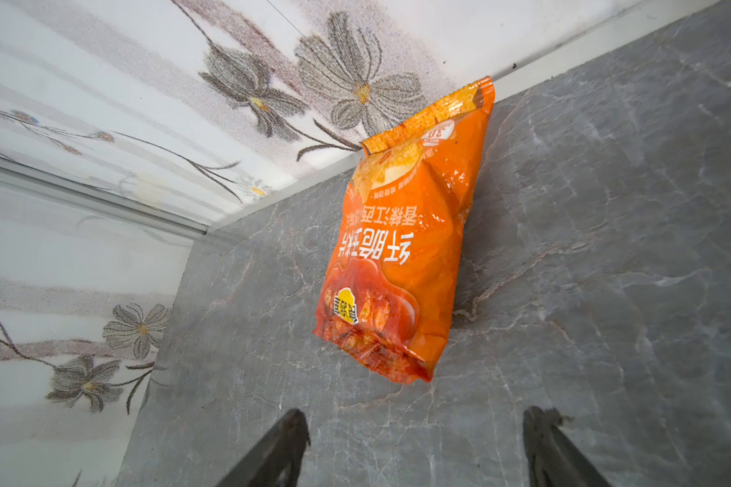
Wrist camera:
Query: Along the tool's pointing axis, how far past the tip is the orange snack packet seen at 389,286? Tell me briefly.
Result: The orange snack packet seen at 389,286: 6.3 cm.
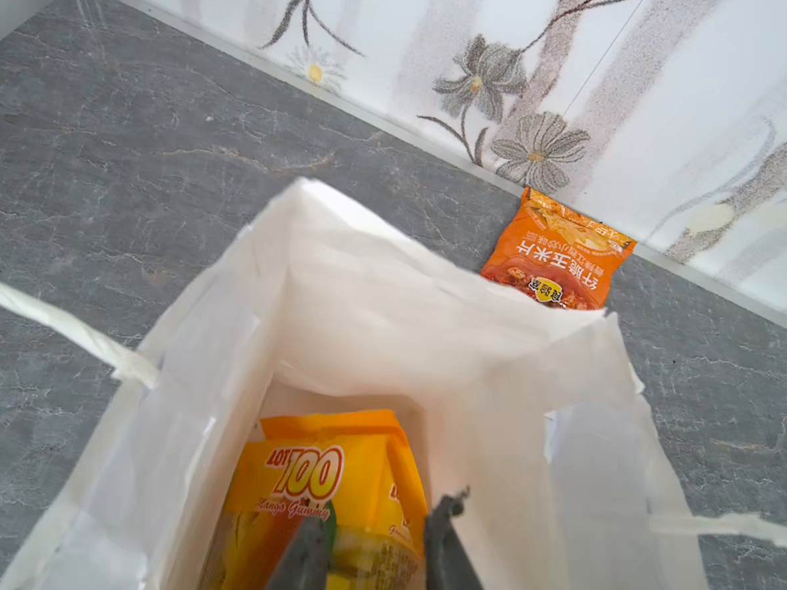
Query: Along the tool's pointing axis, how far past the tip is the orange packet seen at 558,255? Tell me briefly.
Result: The orange packet seen at 558,255: 36.5 cm.
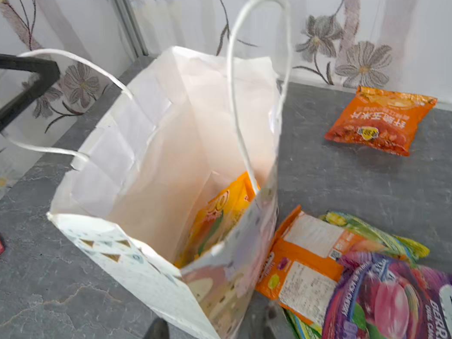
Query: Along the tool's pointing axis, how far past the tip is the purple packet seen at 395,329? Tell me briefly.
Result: The purple packet seen at 395,329: 11.9 cm.
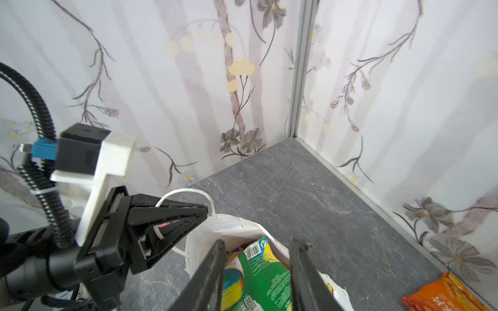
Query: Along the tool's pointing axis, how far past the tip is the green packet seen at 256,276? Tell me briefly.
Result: The green packet seen at 256,276: 10.9 cm.
